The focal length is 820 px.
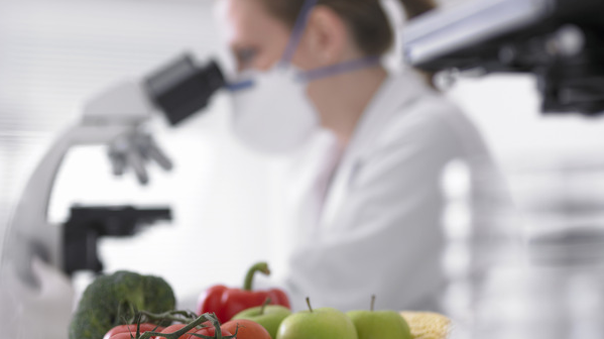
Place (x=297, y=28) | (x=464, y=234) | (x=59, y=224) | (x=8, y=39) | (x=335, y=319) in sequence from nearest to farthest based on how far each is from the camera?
(x=464, y=234)
(x=335, y=319)
(x=59, y=224)
(x=297, y=28)
(x=8, y=39)

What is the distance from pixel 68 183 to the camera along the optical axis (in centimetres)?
363

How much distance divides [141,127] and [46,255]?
307 millimetres

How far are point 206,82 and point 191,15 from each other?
2.52 meters

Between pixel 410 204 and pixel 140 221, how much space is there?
1.51ft

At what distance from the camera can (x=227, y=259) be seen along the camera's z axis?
12.6ft

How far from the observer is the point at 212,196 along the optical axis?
152 inches

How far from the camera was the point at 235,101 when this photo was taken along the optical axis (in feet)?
6.12

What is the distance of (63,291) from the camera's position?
3.94 feet

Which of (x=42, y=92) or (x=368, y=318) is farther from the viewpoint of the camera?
(x=42, y=92)

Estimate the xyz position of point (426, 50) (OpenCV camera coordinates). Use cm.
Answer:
(11, -11, 75)

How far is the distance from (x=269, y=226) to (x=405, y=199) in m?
2.54

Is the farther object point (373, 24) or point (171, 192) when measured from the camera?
point (171, 192)

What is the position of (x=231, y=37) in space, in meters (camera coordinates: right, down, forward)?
(-0.16, -0.30, 1.86)

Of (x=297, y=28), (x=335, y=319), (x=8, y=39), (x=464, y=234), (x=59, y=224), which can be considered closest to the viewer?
(x=464, y=234)

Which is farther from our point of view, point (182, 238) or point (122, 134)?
point (182, 238)

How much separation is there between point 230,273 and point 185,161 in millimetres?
572

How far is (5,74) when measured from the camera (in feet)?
11.7

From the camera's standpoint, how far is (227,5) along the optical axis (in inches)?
73.7

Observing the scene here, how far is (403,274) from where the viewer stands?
4.59 ft

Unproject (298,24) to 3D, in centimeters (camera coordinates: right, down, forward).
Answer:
(-1, -32, 182)

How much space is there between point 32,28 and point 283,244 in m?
1.50

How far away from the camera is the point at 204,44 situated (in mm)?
3887
